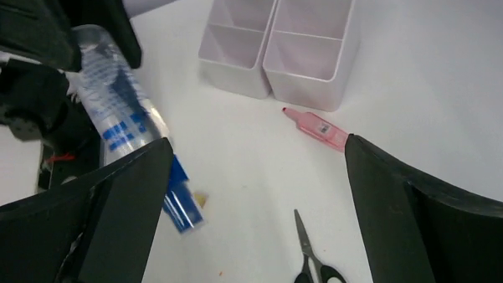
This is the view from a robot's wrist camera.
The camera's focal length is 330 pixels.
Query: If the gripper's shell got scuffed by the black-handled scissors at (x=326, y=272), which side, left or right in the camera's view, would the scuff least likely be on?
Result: Left.
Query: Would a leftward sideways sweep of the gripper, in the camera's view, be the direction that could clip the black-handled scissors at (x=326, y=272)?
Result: No.
